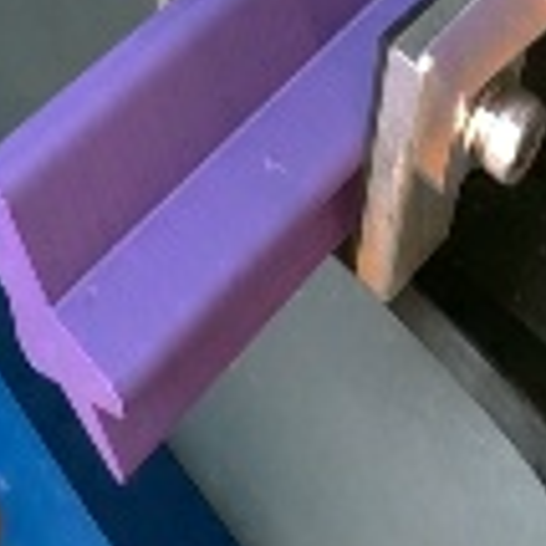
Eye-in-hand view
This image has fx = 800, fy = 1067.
camera-to-spot at (x=196, y=33) distance: 13.1 cm.
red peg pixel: Not in this picture.
nearer the camera, the spot at (x=446, y=420) or the spot at (x=410, y=293): The spot at (x=410, y=293).
camera depth of the long purple star-profile bar at (x=232, y=125): 13.3 cm.
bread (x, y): Not in view.
